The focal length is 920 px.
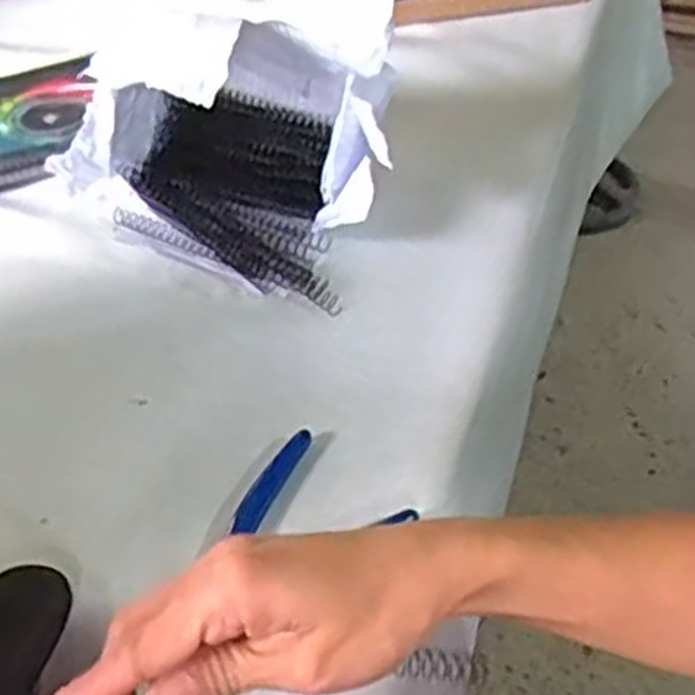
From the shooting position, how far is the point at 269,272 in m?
0.600

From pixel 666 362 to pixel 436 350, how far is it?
4.140 ft

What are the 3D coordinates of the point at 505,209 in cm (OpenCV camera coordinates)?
(11.5, -10.0, 67.7)

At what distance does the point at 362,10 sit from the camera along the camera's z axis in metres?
0.588

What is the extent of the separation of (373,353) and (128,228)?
196 millimetres

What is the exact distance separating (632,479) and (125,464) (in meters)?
1.198

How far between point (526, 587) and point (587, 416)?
4.321 ft

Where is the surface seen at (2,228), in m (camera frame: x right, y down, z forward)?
(-0.240, -0.082, 0.643)

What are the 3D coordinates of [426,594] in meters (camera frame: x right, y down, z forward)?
(0.027, 0.084, 0.311)

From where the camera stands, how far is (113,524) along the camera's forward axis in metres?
0.467

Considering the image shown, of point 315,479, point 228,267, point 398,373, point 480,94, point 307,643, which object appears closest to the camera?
point 307,643

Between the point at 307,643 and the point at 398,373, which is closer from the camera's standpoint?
the point at 307,643

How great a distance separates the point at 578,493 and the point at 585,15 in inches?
32.02

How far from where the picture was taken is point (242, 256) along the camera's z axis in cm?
61.3

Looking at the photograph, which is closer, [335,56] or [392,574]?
[392,574]

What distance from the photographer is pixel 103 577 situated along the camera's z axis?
1.462ft

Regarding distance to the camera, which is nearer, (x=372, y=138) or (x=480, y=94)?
(x=372, y=138)

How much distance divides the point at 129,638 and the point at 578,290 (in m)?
1.644

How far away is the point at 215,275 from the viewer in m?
0.606

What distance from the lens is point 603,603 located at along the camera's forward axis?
1.113ft

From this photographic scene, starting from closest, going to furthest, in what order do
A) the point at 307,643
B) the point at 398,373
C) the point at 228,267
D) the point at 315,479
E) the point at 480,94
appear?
the point at 307,643
the point at 315,479
the point at 398,373
the point at 228,267
the point at 480,94

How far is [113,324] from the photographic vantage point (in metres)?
0.582

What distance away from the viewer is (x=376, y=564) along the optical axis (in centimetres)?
31.1
